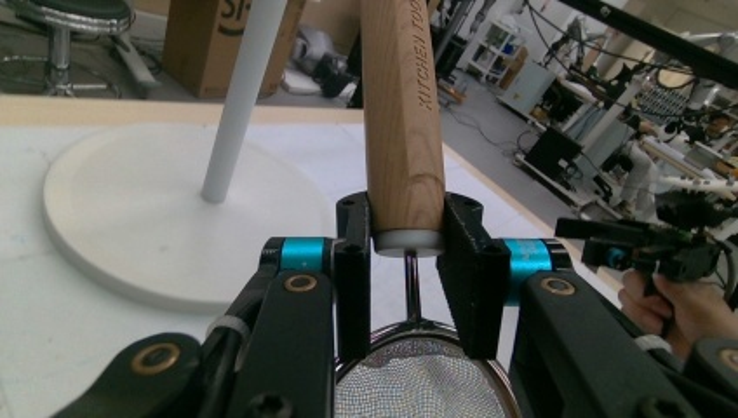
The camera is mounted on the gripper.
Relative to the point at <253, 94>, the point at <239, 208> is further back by 48 mm.
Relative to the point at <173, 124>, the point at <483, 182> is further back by 312 mm.
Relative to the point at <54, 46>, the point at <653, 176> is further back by 2216 mm.
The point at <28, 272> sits 204 mm from the camera.
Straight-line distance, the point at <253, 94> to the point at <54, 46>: 1204 mm.
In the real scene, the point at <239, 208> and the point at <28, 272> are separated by 134 mm, point to point.
